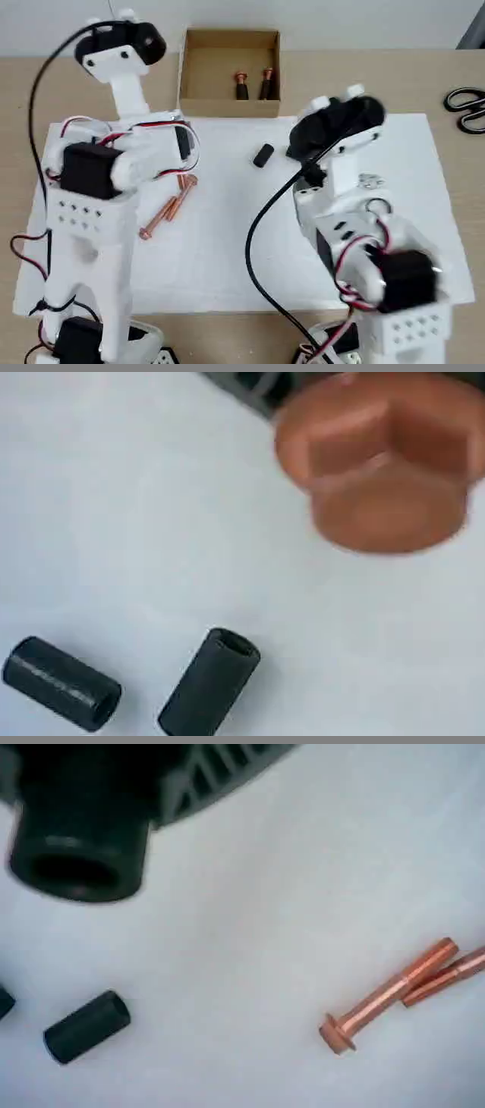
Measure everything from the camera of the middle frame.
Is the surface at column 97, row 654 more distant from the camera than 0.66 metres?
Nope.
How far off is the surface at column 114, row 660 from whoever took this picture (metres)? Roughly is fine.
The camera is 0.30 metres from the surface at column 114, row 660.
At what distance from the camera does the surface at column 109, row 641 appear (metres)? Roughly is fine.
Roughly 0.30 metres.
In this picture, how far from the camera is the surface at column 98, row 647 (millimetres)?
Estimated at 304 millimetres.
